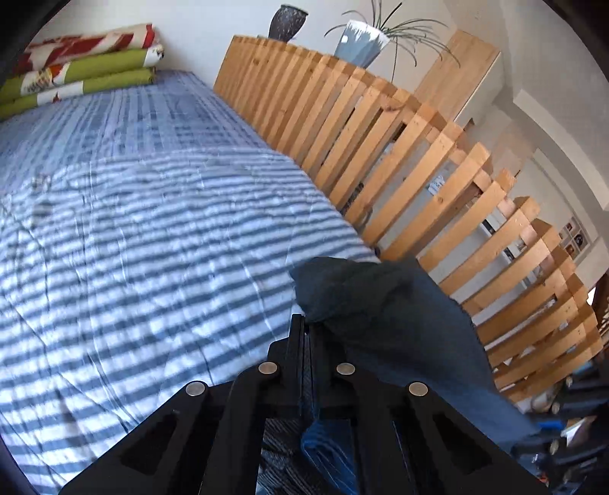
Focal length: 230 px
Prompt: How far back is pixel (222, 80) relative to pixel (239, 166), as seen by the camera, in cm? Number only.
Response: 36.2

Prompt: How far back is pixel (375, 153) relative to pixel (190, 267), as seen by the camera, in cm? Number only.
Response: 15.4

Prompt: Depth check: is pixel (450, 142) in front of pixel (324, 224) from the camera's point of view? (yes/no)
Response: Yes

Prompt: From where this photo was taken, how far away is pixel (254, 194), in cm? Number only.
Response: 39.6

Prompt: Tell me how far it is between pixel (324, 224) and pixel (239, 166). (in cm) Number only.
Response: 20.7

